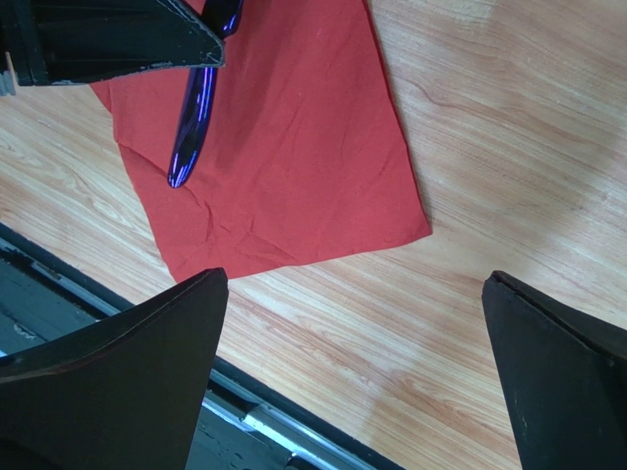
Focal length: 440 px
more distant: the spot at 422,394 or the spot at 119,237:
The spot at 119,237.
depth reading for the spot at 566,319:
9.4 centimeters.
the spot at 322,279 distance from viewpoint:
29.7 centimeters.
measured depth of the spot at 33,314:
45.2 centimeters.
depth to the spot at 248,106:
27.2 centimeters.
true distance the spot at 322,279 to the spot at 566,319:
20.9 centimeters.
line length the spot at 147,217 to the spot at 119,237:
4.8 centimeters.
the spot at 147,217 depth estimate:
33.5 centimeters.
